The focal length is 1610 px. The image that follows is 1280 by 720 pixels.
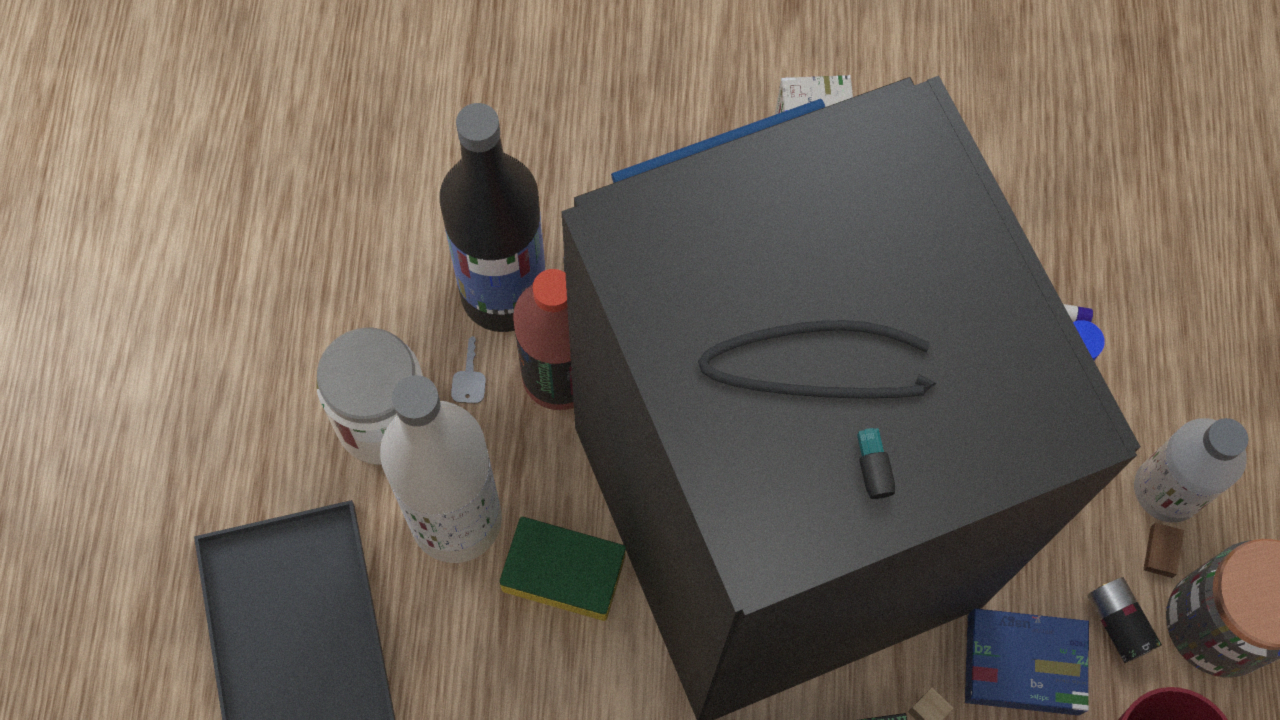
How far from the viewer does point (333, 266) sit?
141.4 cm

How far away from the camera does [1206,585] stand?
122.5 centimetres

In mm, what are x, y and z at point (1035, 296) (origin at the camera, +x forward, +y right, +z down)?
(962, 236, -38)

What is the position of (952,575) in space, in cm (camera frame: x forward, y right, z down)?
(107.4, 20.8, 14.4)

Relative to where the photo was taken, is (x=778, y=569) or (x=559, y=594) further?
(x=559, y=594)

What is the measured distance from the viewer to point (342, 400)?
4.091ft

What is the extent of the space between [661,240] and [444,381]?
1.490 feet

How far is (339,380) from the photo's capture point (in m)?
1.253

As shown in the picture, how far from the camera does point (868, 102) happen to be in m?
1.007

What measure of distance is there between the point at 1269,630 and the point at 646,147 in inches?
26.08

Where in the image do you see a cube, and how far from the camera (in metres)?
(930, 707), 1.264 metres

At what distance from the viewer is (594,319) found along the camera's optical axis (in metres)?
1.008

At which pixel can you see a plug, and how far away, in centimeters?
(875, 465), 90.8 centimeters

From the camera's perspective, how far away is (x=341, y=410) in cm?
124.4

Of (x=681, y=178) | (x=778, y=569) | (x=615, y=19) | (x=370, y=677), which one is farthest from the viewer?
(x=615, y=19)

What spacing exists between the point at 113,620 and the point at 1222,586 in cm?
86.7

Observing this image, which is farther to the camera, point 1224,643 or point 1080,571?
point 1080,571

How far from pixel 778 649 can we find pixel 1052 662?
12.51 inches

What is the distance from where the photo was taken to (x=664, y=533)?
1.058 metres
